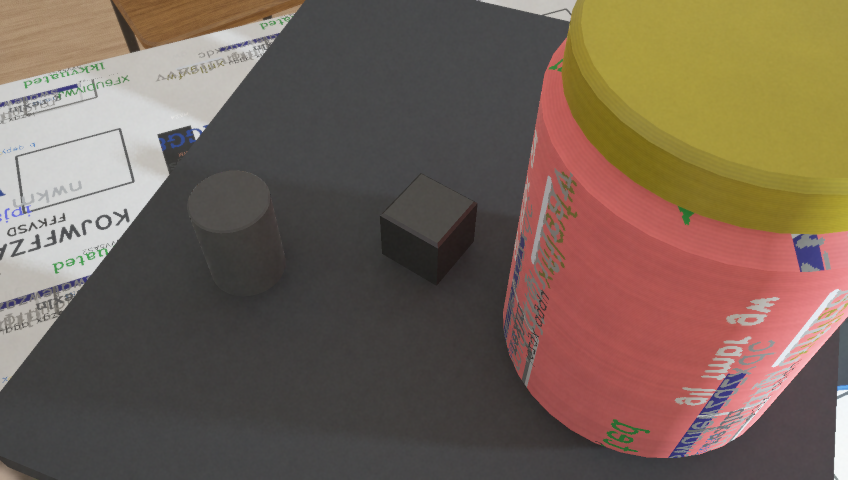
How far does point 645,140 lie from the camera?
13.5 centimetres

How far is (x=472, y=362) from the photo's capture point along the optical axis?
9.37 inches

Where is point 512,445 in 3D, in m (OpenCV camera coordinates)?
(0.026, 0.061, 0.222)

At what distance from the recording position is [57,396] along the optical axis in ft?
0.754

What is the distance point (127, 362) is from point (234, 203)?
0.062m

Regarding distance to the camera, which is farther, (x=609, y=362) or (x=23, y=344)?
(x=23, y=344)

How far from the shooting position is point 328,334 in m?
0.244

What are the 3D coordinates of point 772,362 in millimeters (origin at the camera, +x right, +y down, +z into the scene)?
(79, 28, 170)

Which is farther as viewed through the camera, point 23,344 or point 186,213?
point 23,344

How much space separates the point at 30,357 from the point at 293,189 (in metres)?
0.104

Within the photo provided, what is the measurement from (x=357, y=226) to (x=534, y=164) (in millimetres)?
108

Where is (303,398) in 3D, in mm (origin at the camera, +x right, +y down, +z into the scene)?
(-37, 49, 230)

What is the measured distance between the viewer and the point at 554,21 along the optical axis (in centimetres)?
34.5

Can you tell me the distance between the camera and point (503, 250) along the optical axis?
0.869ft

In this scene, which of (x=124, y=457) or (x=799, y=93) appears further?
(x=124, y=457)

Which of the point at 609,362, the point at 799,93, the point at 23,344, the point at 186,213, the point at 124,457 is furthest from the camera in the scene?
the point at 23,344

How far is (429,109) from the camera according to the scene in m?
0.308

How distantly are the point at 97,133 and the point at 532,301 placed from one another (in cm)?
84.7

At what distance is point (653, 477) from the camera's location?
21.6 cm

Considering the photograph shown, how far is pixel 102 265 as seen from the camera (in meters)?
0.260

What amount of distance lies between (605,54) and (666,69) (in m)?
0.012

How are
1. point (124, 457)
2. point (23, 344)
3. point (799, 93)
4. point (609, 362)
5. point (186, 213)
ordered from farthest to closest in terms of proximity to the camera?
point (23, 344) → point (186, 213) → point (124, 457) → point (609, 362) → point (799, 93)

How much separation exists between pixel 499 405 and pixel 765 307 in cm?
9.9
